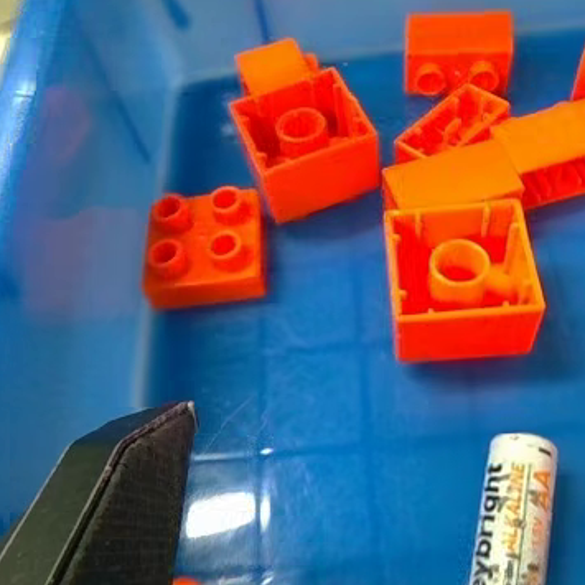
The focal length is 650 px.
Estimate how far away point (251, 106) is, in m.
0.180
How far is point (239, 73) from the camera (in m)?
0.192
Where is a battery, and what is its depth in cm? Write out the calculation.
Location: (508, 574)
Edges: (474, 559), (546, 566)
Size in the image = √((546 − 474)² + (566 − 559)²) = 72 px
Real size ≈ 1.3 cm
Depth = focal length × real size / size in the image = 650 × 1.3 / 72 = 11.7 cm
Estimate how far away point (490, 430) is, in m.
0.149
